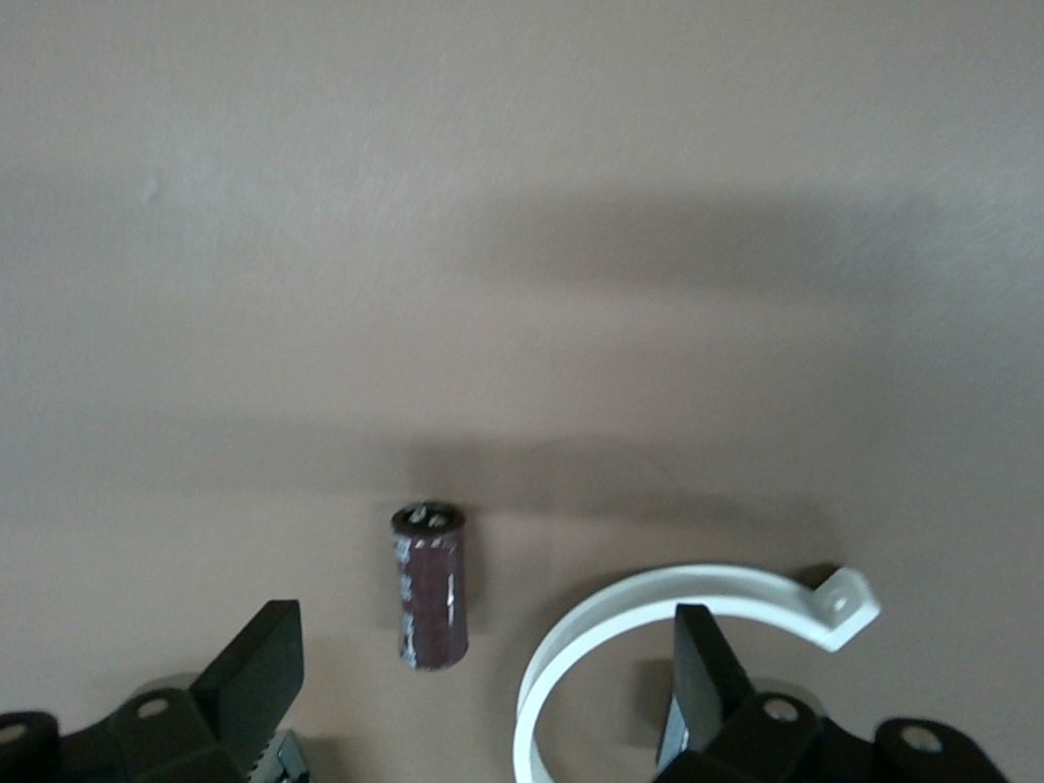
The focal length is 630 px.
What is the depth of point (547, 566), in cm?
27.0
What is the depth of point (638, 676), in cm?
28.3
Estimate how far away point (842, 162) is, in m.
0.22
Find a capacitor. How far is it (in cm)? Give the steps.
Pixel: (433, 584)
Opposite edges: (427, 501), (432, 669)
Span in pixels = √((432 − 427)² + (669 − 501)²) = 168 px
Physical span ≈ 6.7 cm
Depth = focal length × physical span / span in pixels = 630 × 6.7 / 168 = 25.1 cm
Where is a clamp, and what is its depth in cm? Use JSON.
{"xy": [607, 617], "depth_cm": 25.2}
